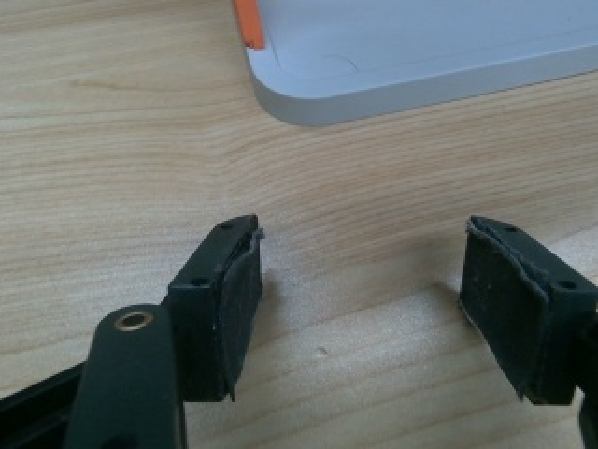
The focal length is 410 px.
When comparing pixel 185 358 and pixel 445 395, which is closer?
pixel 185 358

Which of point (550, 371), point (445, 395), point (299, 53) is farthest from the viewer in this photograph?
point (299, 53)

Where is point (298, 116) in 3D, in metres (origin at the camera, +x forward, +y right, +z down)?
(0.136, 0.000, -0.036)

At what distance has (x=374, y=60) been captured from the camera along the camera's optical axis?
14.3 cm

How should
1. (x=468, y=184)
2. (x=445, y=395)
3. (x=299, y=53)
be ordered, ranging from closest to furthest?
(x=445, y=395) < (x=468, y=184) < (x=299, y=53)

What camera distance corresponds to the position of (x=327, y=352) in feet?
0.332

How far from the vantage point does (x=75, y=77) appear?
15.7 centimetres

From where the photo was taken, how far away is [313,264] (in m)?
0.113

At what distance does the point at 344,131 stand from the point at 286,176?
0.027m

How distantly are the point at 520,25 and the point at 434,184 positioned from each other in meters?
0.081

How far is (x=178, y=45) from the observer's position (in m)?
0.164

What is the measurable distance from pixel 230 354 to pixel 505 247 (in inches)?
2.19

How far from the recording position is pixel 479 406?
3.65 inches

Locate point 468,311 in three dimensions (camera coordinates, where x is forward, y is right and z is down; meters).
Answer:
(0.102, 0.043, 0.022)

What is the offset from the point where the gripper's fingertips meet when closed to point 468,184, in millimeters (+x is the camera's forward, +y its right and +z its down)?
(11, 36, -20)

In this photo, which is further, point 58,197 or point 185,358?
point 58,197

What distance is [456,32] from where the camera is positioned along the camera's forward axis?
14.9 centimetres

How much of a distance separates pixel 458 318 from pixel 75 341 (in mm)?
99

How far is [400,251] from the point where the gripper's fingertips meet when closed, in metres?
0.013

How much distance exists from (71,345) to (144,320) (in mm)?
55

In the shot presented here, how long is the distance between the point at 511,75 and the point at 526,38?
0.060 ft

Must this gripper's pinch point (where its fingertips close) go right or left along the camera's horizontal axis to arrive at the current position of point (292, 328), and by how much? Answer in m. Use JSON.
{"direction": "left", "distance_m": 0.018}

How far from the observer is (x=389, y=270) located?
11.1cm

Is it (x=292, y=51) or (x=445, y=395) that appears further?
(x=292, y=51)

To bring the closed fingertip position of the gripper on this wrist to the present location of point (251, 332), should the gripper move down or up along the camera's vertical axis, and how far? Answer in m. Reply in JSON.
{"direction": "down", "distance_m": 0.018}

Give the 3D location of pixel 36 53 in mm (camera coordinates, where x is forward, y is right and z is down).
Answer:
(165, -103, -67)

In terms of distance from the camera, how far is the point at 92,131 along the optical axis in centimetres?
14.3
